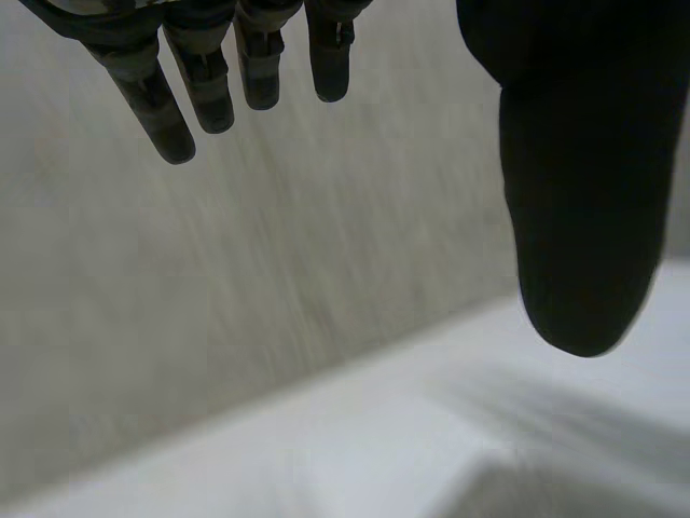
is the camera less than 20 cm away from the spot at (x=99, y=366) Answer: no
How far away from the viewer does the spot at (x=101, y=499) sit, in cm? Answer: 49.7 cm
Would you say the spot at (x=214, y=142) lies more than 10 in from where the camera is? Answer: yes
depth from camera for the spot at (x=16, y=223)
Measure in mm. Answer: 526 mm
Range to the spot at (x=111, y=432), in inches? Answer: 22.6 in
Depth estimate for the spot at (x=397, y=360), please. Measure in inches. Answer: 26.1 in
